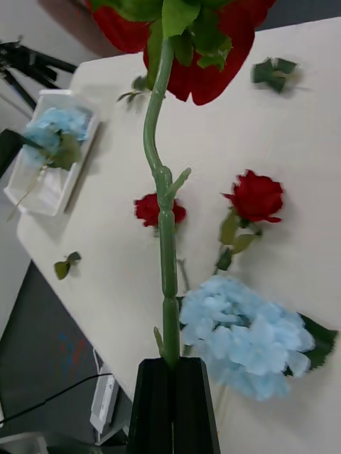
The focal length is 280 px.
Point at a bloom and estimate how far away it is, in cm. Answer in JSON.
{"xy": [244, 341], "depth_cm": 31.9}
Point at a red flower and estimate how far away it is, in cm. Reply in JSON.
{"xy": [253, 197], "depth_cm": 37.2}
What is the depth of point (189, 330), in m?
0.371
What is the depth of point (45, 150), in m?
0.842
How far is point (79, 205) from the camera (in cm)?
82.2
